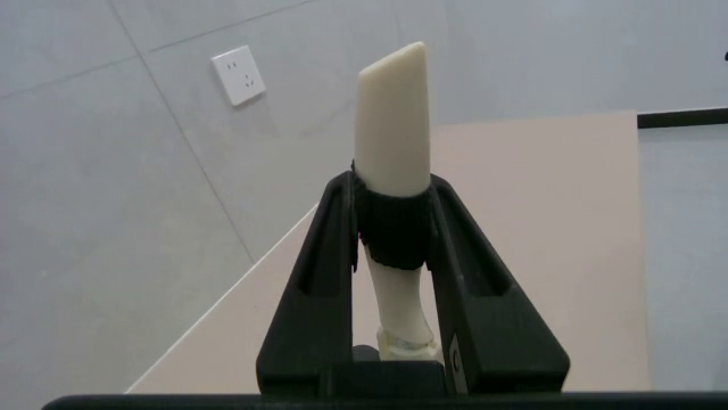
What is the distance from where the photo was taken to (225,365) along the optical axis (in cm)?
51.3

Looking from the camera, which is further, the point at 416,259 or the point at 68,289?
the point at 68,289

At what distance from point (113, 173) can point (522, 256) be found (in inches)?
23.24

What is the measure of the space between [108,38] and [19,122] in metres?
0.162

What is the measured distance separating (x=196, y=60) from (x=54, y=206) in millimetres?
311

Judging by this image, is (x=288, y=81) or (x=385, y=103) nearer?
(x=385, y=103)

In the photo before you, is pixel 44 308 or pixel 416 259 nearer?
pixel 416 259

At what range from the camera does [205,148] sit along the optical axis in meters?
0.624

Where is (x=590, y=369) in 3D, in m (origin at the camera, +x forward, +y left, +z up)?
(0.373, -0.233, -0.162)

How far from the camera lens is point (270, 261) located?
0.719 meters

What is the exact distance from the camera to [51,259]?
44.5cm

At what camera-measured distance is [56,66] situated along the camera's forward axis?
45.2cm

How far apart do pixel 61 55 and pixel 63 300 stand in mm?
304

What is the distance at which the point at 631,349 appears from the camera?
38.1 cm

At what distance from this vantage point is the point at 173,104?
57.9 centimetres

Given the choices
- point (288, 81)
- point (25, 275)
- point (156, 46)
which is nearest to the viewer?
point (25, 275)

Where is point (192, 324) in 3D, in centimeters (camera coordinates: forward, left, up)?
(60.3, 27.9, -18.5)

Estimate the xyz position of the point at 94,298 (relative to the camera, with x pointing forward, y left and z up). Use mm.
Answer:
(484, 353, -116)

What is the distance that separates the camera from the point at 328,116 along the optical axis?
910mm

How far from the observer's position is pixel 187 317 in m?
0.593

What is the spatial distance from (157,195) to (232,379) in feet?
0.956

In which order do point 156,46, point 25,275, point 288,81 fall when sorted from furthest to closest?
point 288,81 → point 156,46 → point 25,275

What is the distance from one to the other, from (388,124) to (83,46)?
0.570 meters
